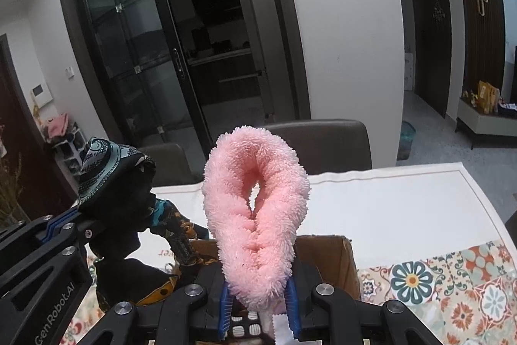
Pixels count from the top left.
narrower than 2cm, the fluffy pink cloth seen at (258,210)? no
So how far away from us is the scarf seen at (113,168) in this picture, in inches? 4.6in
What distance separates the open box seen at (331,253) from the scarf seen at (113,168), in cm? 29.1cm
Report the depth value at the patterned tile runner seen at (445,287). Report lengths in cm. 30.5cm
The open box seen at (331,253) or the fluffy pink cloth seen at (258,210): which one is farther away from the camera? the open box
